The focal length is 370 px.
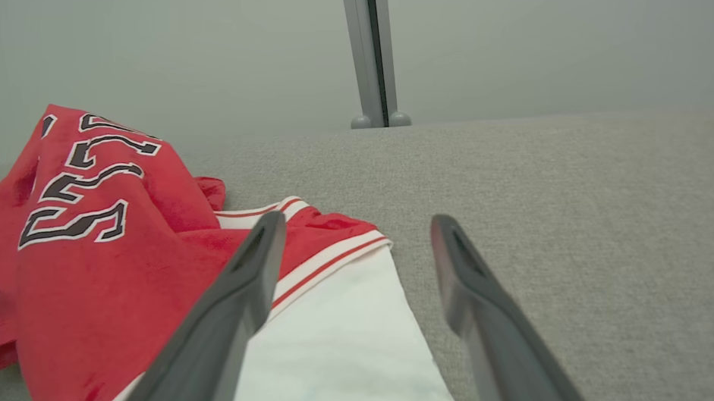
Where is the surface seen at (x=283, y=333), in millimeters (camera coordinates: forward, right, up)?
(186, -37, -67)

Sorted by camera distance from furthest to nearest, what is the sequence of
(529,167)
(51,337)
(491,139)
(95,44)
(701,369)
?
(95,44) → (491,139) → (529,167) → (51,337) → (701,369)

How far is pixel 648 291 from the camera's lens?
0.593 feet

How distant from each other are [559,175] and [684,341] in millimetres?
136

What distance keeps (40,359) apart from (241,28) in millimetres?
575

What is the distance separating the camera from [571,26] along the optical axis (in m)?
0.54

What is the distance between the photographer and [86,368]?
165 millimetres

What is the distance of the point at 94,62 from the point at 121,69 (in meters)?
0.05

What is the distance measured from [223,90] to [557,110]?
58.9 cm

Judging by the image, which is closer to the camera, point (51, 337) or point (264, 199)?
point (51, 337)

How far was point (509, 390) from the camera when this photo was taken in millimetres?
62

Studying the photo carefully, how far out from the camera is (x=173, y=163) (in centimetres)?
24.3

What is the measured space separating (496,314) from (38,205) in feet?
0.83

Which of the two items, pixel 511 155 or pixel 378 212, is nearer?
pixel 378 212

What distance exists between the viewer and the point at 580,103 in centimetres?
59.9

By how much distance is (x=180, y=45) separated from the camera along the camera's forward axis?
0.65 metres

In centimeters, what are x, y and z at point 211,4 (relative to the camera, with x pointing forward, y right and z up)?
(60.0, -23.5, 31.7)

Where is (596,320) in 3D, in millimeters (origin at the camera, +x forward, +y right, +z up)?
(173, 115, -58)

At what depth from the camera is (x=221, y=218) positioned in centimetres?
27.2

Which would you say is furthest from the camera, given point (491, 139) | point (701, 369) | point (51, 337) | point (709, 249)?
point (491, 139)

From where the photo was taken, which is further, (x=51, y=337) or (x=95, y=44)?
(x=95, y=44)

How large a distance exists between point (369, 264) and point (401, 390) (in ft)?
0.24

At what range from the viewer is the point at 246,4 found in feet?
1.94
